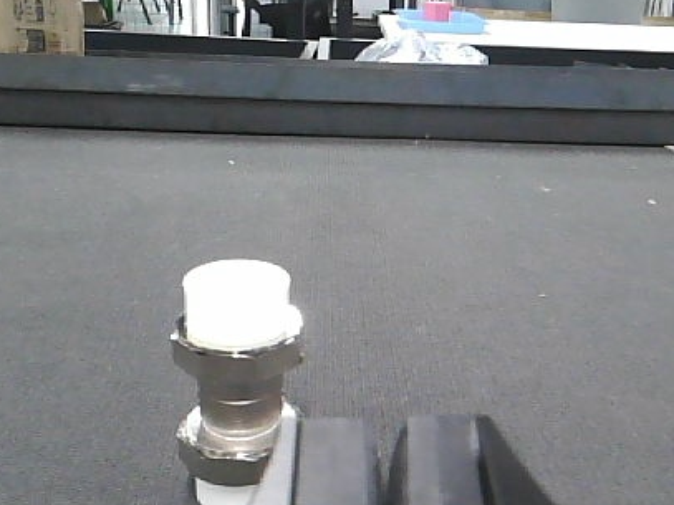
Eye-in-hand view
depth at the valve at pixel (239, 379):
31 cm
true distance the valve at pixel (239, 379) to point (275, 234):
31 cm
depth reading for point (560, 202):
70 cm
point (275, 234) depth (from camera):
61 cm
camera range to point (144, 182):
73 cm
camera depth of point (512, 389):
41 cm
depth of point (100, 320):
48 cm
